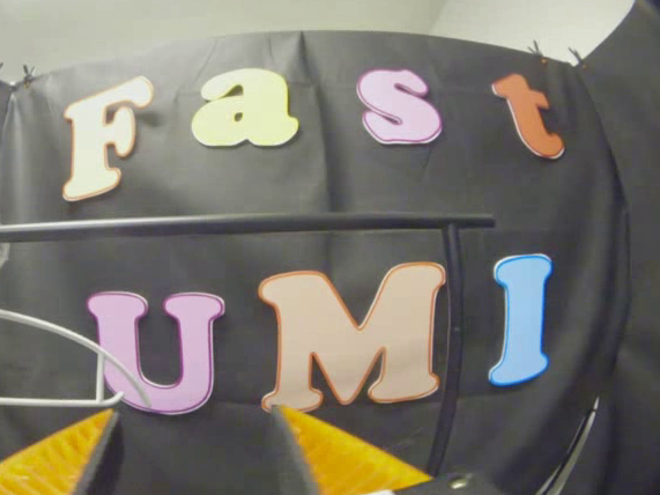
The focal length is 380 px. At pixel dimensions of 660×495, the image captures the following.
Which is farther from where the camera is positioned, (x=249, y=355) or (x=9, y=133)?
(x=9, y=133)

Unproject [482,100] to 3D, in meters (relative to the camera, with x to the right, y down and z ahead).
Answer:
(0.449, -0.429, 0.875)

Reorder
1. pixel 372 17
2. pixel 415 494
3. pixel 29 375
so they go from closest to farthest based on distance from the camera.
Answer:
1. pixel 415 494
2. pixel 29 375
3. pixel 372 17

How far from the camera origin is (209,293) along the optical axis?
0.681 metres

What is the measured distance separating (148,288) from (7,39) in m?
1.184

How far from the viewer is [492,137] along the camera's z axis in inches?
33.13

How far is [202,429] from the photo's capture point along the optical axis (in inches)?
24.38

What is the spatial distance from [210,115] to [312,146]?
0.851 ft

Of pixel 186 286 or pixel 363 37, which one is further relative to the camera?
pixel 363 37

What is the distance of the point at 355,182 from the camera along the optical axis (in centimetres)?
77.1

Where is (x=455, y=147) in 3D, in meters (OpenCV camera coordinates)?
(0.315, -0.257, 0.821)

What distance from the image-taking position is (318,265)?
2.307 ft

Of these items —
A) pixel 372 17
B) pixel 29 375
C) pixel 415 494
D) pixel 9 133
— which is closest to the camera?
pixel 415 494

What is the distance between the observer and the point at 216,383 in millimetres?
644

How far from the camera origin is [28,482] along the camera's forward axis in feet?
0.189

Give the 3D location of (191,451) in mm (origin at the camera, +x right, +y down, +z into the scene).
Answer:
(-242, 471, 603)

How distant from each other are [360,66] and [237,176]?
48.7cm

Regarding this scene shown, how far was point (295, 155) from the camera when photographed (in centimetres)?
77.2

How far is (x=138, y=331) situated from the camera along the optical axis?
0.656 metres

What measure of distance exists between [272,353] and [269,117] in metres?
0.578

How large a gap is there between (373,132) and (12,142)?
1.023 meters

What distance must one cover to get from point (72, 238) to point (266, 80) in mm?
739

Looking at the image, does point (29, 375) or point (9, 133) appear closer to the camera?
point (29, 375)
